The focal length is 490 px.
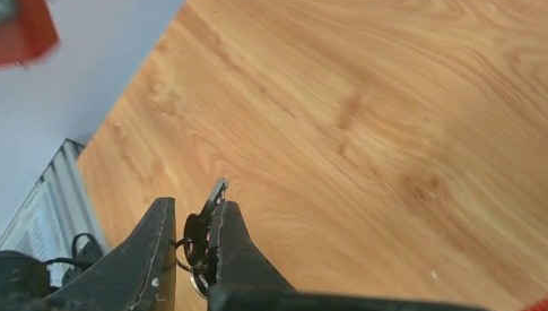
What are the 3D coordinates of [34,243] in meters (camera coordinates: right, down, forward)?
(-0.340, 0.126, 0.650)

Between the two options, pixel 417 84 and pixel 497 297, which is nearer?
pixel 497 297

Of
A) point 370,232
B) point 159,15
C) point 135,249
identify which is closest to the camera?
point 135,249

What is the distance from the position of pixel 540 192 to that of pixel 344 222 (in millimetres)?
124

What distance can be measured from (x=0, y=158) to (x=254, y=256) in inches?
26.82

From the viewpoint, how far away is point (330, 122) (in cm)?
40.1

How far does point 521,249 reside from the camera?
288mm

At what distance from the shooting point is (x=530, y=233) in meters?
0.29

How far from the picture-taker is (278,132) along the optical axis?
0.43 metres

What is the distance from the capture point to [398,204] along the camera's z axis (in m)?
0.34

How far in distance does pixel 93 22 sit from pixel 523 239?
545 mm

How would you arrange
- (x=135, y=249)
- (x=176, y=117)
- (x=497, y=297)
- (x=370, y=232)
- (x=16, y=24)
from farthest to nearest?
(x=176, y=117), (x=370, y=232), (x=497, y=297), (x=16, y=24), (x=135, y=249)

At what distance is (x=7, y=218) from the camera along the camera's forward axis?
2.345ft

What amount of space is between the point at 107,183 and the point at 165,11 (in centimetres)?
25.2

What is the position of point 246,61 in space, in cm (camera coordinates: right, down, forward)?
(-2.9, -9.5, 49.3)

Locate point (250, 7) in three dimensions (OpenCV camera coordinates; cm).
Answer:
(-2.7, -15.8, 51.9)

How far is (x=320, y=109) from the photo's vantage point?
41.1cm

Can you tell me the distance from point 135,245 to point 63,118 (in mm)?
639

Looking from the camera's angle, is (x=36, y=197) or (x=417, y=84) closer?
(x=417, y=84)

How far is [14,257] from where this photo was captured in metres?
0.41

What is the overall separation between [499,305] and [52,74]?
0.58 m

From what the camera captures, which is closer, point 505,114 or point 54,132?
point 505,114

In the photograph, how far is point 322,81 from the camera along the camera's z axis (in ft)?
1.38
